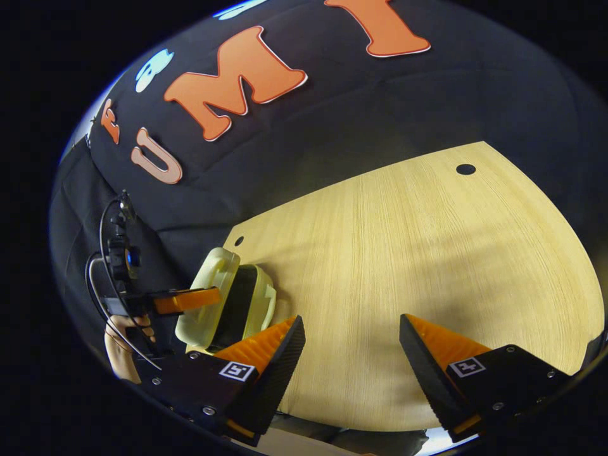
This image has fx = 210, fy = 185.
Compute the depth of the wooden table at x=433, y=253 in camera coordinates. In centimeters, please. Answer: 32.0 cm from the camera.
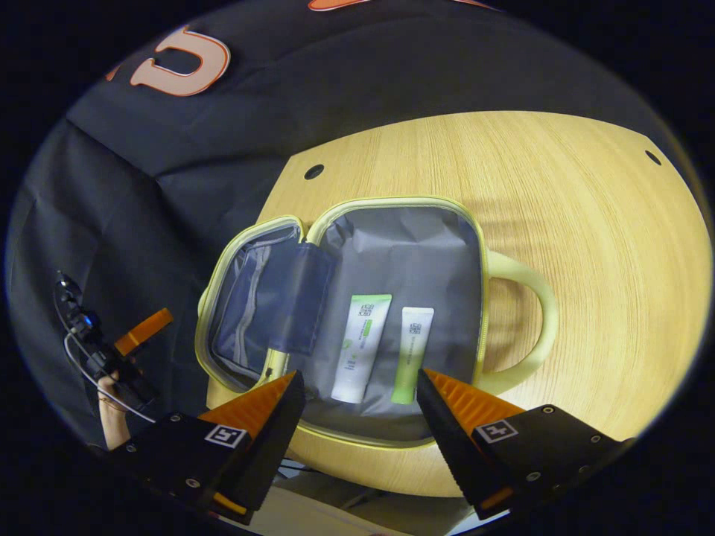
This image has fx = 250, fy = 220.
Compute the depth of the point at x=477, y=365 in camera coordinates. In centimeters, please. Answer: 17.7 cm from the camera.
